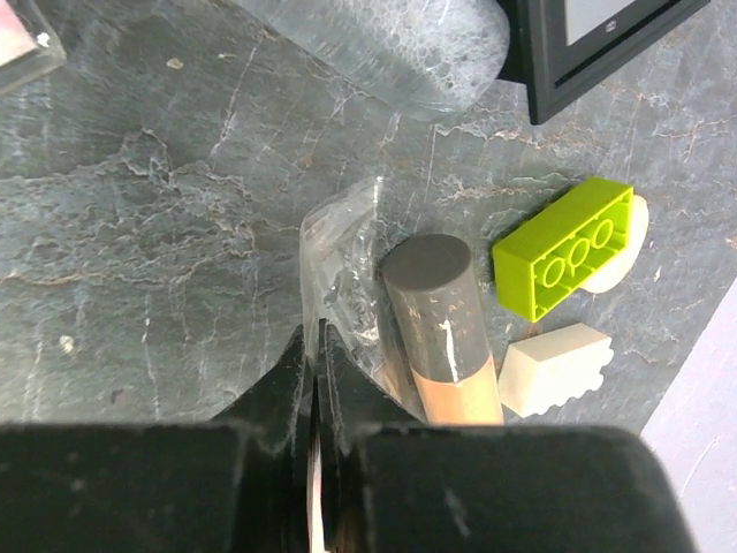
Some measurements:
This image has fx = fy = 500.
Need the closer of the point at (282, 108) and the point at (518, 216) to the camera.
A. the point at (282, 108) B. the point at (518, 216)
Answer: A. the point at (282, 108)
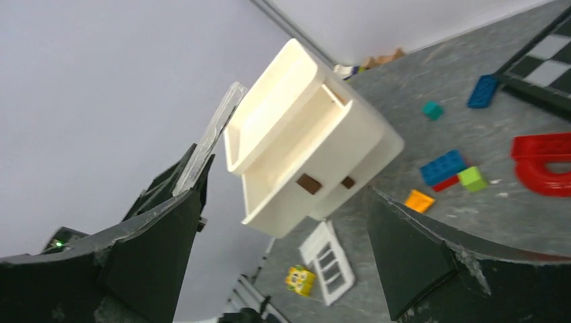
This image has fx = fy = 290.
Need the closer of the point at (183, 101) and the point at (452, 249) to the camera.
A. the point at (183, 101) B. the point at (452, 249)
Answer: B. the point at (452, 249)
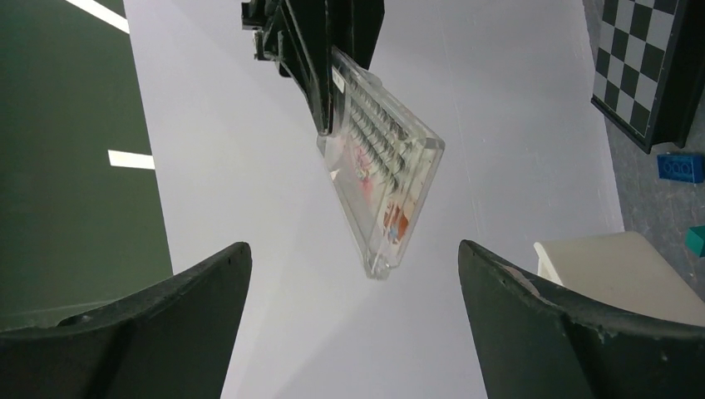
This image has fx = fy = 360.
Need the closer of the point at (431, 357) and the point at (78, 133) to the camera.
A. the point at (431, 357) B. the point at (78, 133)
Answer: A. the point at (431, 357)
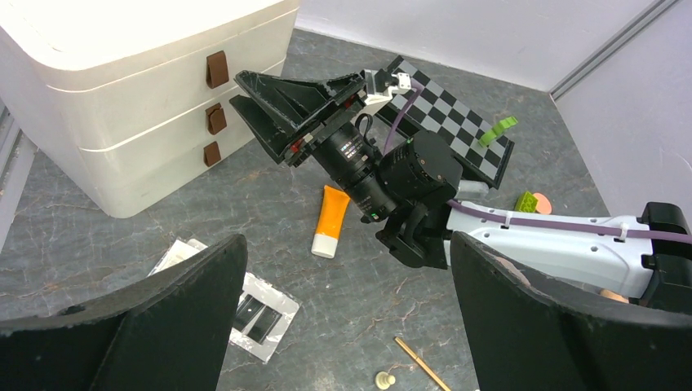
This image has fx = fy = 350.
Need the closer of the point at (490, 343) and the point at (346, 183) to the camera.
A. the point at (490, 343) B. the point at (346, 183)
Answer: A. the point at (490, 343)
